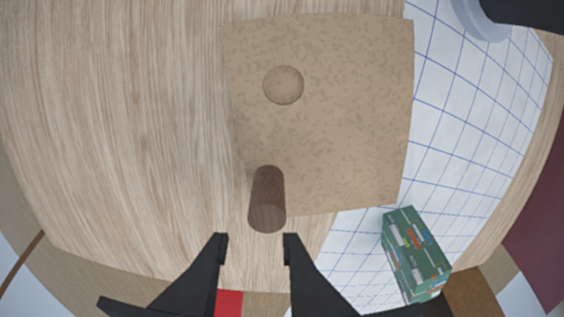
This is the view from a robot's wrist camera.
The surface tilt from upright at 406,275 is 0 deg.
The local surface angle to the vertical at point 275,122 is 90 deg.
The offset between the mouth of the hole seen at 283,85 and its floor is 0.7 cm.
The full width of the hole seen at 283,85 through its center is 3.1 cm.
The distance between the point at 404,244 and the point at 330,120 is 13.9 cm.
